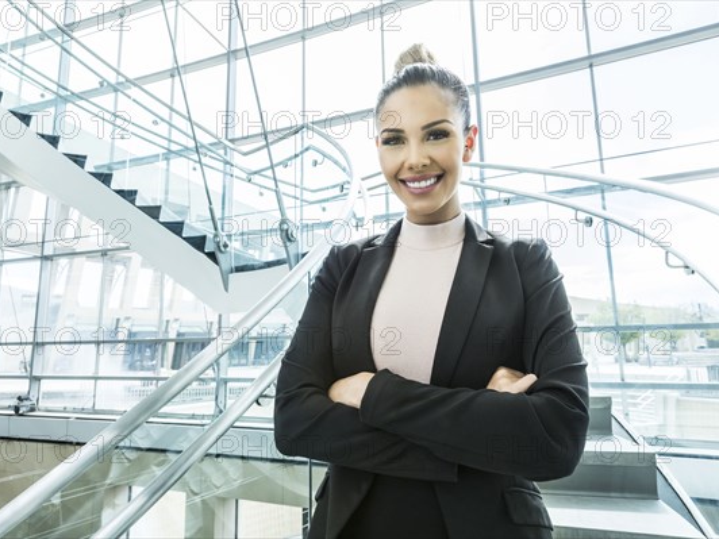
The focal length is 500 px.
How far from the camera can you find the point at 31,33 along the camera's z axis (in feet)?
13.4

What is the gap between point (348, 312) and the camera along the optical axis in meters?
0.92

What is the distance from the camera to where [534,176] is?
3.17 m

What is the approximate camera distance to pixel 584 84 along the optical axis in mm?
6230

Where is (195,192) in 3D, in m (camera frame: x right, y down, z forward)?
(-1.33, -0.62, 4.03)

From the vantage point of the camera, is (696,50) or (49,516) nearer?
(49,516)

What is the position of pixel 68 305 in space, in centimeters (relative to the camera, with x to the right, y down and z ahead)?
(-512, 64, 872)

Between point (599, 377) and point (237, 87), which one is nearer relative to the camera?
point (599, 377)

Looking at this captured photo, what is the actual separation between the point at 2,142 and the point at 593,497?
428 centimetres

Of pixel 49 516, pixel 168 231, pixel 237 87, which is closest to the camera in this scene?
pixel 49 516

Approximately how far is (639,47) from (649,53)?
133mm

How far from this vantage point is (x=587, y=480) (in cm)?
184

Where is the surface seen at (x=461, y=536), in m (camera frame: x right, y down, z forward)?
(0.14, 0.38, 0.72)

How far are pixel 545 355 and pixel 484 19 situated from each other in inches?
275

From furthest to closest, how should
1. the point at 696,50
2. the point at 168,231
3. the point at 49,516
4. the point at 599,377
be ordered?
the point at 696,50, the point at 168,231, the point at 599,377, the point at 49,516

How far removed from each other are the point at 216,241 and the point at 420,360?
328 centimetres

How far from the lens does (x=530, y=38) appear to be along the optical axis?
6.53 meters

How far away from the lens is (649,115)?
586 cm

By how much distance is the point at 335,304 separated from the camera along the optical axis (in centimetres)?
97

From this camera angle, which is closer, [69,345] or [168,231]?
[168,231]

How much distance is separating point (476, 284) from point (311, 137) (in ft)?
10.5

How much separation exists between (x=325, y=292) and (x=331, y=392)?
209 mm

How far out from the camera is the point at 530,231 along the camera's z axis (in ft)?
12.8
